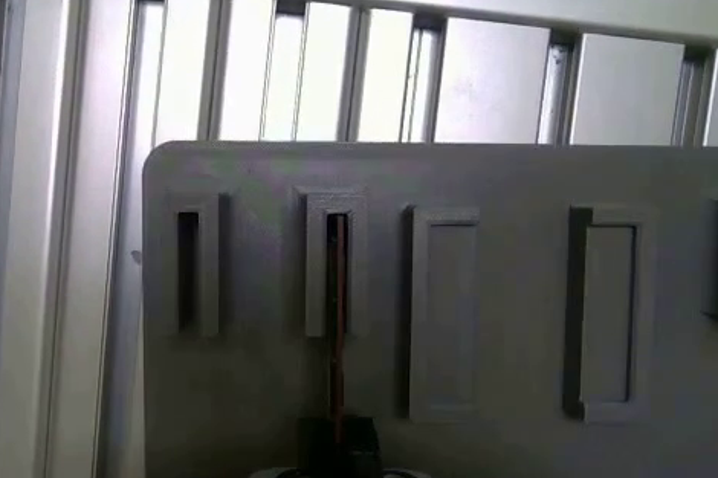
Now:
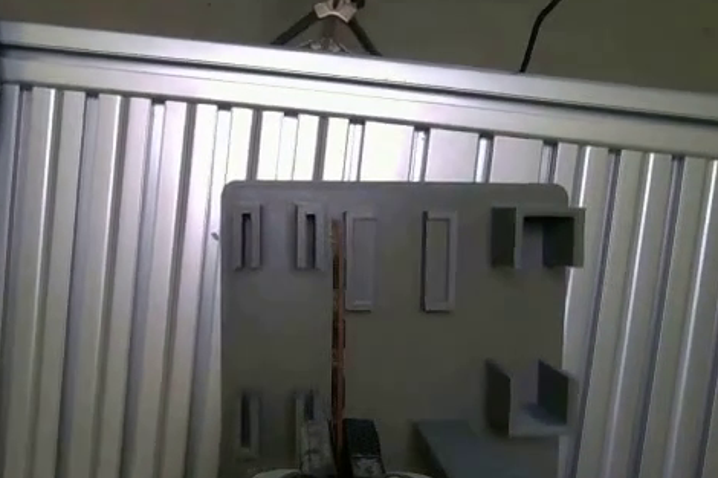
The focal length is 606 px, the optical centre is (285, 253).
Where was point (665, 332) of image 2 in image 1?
out of view
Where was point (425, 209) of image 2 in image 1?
[583, 204]
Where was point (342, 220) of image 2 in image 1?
[404, 226]
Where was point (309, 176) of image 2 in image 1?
[330, 130]
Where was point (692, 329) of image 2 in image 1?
out of view
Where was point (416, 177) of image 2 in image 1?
[552, 133]
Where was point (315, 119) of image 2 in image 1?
[343, 13]
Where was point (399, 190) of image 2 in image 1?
[522, 162]
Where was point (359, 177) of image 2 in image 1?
[435, 135]
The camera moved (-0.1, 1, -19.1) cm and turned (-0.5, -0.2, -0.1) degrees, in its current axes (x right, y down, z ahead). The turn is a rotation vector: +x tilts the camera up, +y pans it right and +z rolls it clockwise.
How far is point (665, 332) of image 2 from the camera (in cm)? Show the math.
In image 1: out of view, so can't triangulate
Depth ≈ 37.1 cm
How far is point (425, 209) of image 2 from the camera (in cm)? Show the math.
In image 1: (583, 204)
Lens distortion: small
Corrected for the turn = (583, 204) rotated by (0.5, 0.2, 0.1) degrees = (586, 199)
Shift in x = 586 - 425 = 161 px
Pixels from centre = 586 - 285 = 301 px
Depth = (focal length × move right - pixels from centre × move ahead) / shift = (606 × (-0.1) - 301 × (-19.1)) / 161 = (-60.6 - (-5749.1)) / 161 = 5688.5 / 161 = 35.3 cm
